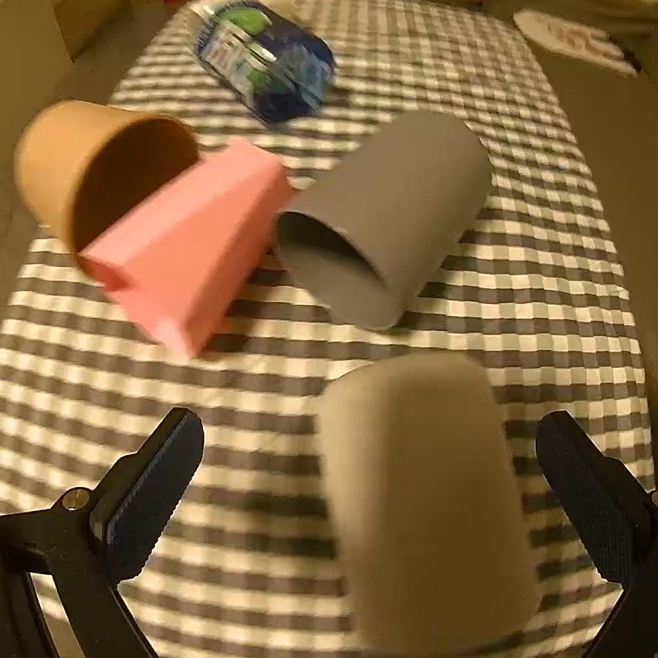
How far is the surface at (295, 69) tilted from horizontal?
89 deg
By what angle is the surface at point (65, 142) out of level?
19 deg
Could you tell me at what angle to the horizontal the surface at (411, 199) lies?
23 deg
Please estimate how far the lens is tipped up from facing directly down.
22 deg
